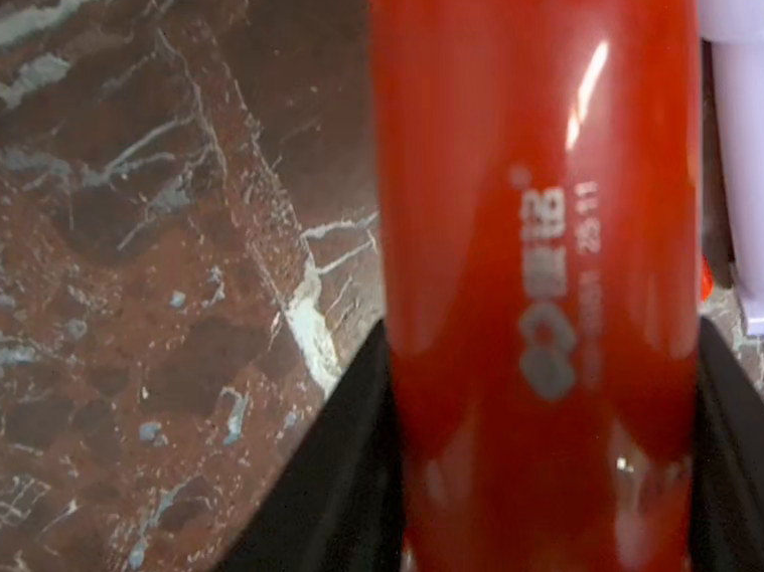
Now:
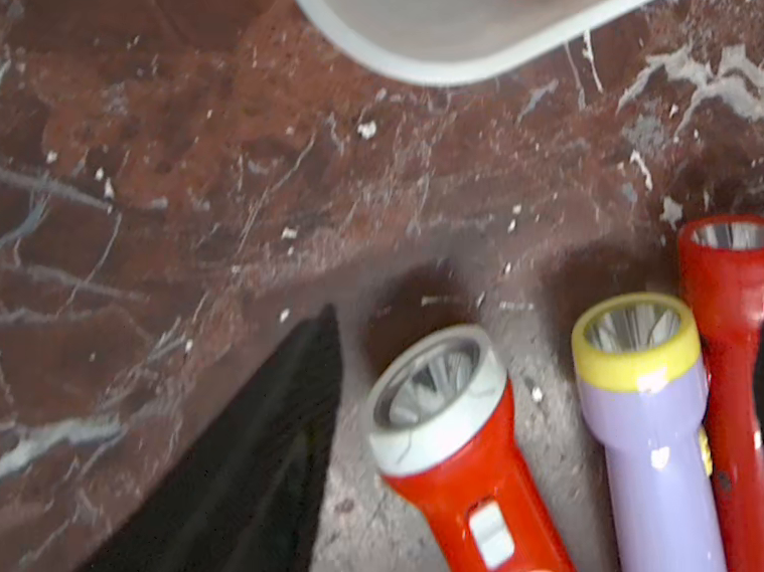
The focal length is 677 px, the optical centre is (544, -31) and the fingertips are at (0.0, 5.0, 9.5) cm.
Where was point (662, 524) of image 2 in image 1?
out of view
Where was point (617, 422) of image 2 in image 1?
[730, 5]
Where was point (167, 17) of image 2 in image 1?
out of view
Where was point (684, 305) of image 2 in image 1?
out of view
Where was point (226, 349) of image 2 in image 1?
out of view
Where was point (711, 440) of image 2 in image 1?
out of view
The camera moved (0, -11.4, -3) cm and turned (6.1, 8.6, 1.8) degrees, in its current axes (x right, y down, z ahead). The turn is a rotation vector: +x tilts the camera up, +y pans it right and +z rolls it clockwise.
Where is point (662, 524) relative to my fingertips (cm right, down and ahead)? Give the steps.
Same point in image 1: out of view, so can't triangulate
Depth by eye ≈ 22.9 cm
Right of the camera ≈ 4.0 cm
Down from the camera ≈ 17.6 cm
From the fingertips = (right, down, depth) - fingertips = (4.0, 17.6, 22.9) - (0.0, 5.0, 9.5) = (4.0, 12.6, 13.4) cm
Between the fingers? no
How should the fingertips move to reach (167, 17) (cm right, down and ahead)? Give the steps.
Same point in image 1: out of view, so can't triangulate
Depth by eye ≈ 23.9 cm
Right of the camera = (x - centre x) · depth / focal length = (167 - 544) · 23.9 / 677 = -13.3 cm
Down from the camera = (y - centre y) · depth / focal length = (17 - (-31)) · 23.9 / 677 = 1.7 cm
From the fingertips = (right, down, depth) - fingertips = (-13.3, 1.7, 23.9) - (0.0, 5.0, 9.5) = (-13.3, -3.3, 14.4) cm
Between the fingers? no
